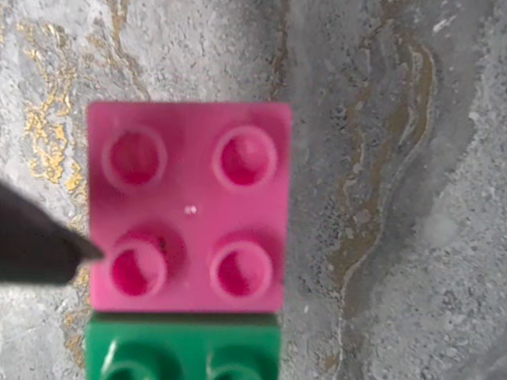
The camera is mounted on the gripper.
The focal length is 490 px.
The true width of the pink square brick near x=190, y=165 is 3.2 cm.
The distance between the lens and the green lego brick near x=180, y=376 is 8.0 cm.
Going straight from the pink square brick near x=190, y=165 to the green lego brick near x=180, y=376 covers 3.2 cm.
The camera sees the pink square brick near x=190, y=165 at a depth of 7.9 cm.
